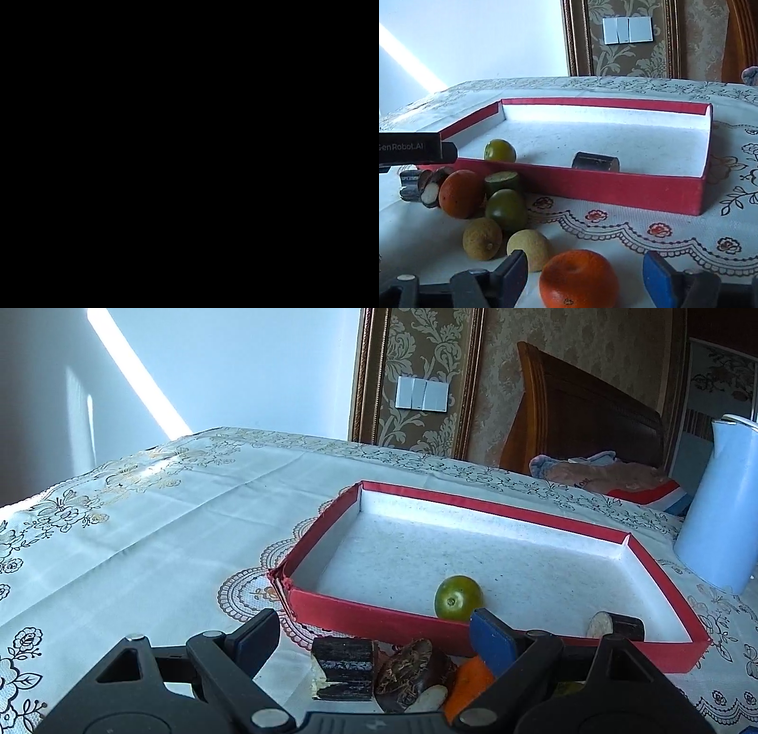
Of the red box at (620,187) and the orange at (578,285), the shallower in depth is the orange.
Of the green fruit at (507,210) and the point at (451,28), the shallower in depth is the green fruit at (507,210).
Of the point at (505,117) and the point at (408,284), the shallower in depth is the point at (408,284).
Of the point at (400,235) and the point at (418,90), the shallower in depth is the point at (400,235).
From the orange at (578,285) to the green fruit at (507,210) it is 10.2 cm.
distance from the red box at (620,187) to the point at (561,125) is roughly 21.9 cm
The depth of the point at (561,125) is 45.5 cm.
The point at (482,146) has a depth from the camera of 42.8 cm.
